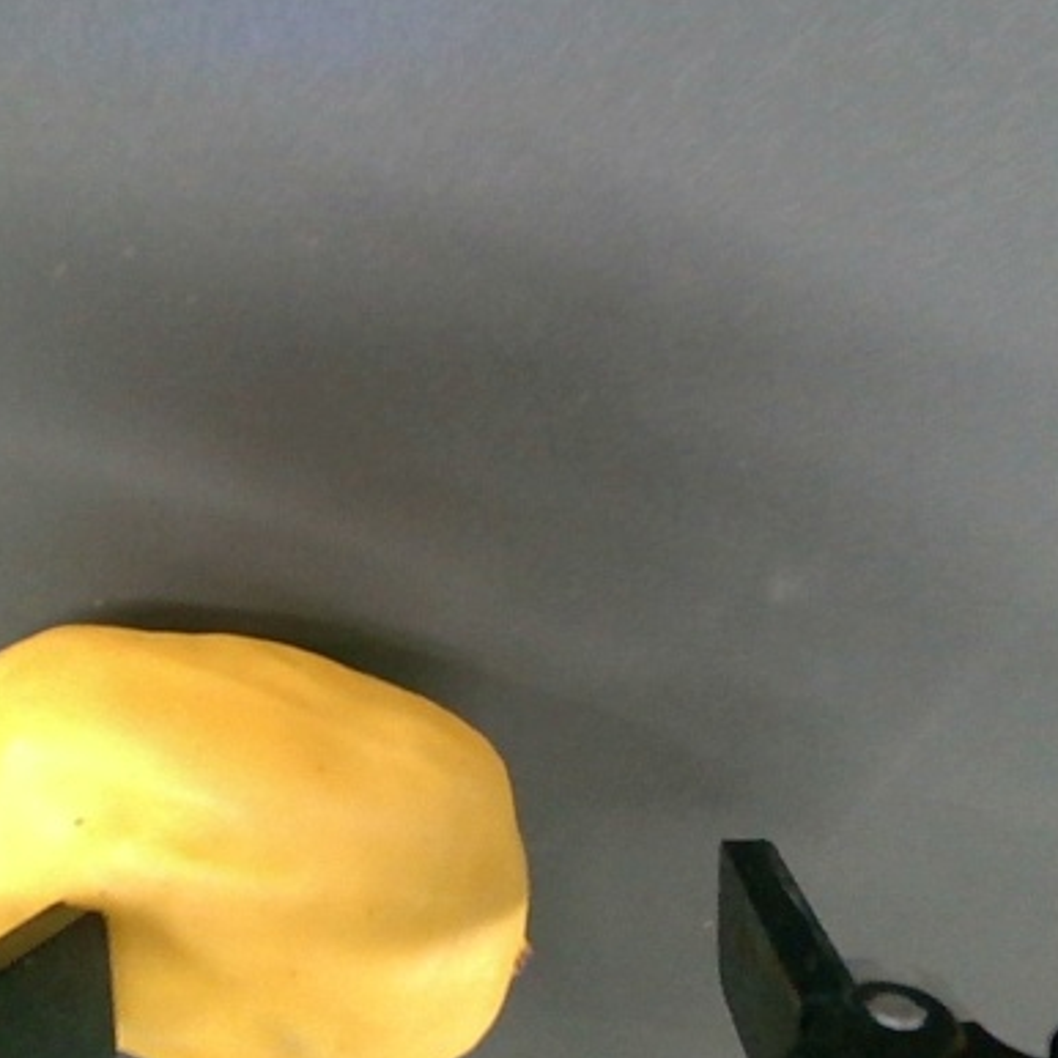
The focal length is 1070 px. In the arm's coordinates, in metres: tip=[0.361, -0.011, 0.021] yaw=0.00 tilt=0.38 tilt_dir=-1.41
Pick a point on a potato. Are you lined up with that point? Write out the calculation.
Potato: at (220, 853)
Where the gripper would land: (413, 912)
Gap right in the picture: about -0.024 m
Gap up in the picture: about 0.030 m
Picture right, in the arm's axes = (cos(yaw), sin(yaw)) = (cos(0.00), sin(0.00)) = (1.000, 0.000)
Picture up, in the arm's axes = (-sin(yaw), cos(yaw)) = (0.000, 1.000)
Move = gap right * picture right + gap up * picture up = -0.024 * (1.000, 0.000) + 0.030 * (0.000, 1.000) = (-0.024, 0.030) m
Goal = tip + move = (0.361, -0.011) + (-0.024, 0.030) = (0.337, 0.019) m
Length of the move = sqrt((-0.024)^2 + 0.030^2) = 0.038 m
Lined up (within 0.02 m)? 0.038 >= 0.02, so no
